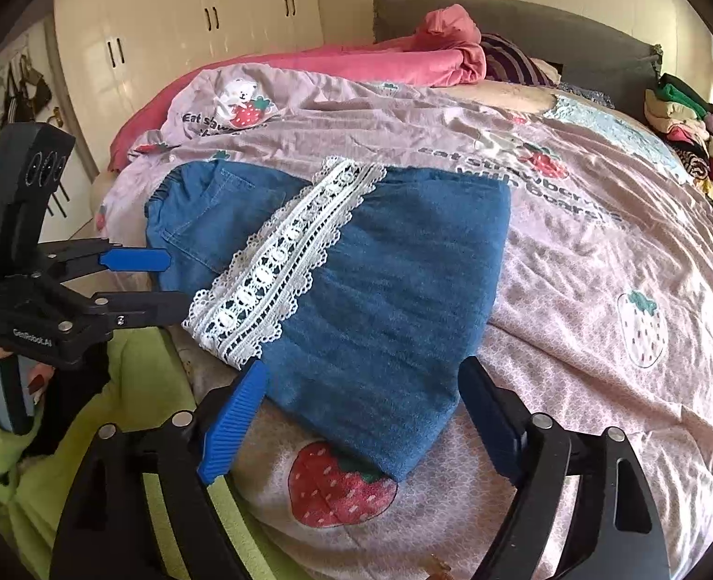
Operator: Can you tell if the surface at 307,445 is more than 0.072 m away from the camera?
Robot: yes
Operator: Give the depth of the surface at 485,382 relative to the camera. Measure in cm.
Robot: The depth is 8.7 cm.
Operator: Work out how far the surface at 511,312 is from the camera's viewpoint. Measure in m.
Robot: That's 0.157 m.
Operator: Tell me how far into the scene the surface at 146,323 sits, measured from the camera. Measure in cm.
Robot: Depth: 11.6 cm.
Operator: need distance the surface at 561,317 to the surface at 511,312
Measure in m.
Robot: Roughly 0.038 m.
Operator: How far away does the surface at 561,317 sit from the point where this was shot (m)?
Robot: Approximately 0.151 m.
